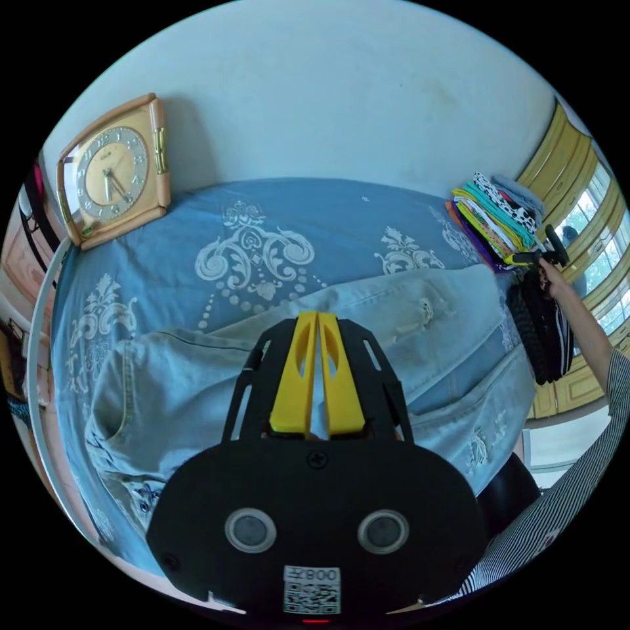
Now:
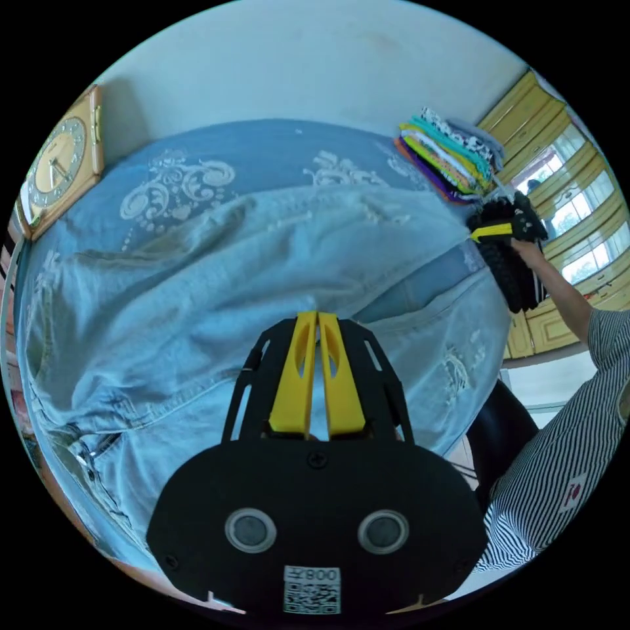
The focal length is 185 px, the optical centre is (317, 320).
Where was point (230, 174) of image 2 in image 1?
[309, 252]
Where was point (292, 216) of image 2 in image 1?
[367, 309]
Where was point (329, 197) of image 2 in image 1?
[397, 289]
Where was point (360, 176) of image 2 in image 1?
[421, 257]
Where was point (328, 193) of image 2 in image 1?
[396, 284]
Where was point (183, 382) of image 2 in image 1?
hidden
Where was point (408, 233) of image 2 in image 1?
[459, 323]
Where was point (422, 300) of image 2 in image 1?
[462, 390]
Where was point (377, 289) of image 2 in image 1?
[429, 385]
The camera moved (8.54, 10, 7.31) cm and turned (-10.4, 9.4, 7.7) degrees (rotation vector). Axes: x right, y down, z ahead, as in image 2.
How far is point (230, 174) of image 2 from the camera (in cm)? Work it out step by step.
Same point in image 1: (309, 252)
Lens distortion: too large to triangulate
Depth by eye ≈ 31.5 cm
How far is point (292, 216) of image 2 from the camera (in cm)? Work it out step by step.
Same point in image 1: (367, 309)
Lens distortion: too large to triangulate
Depth by eye ≈ 31.9 cm
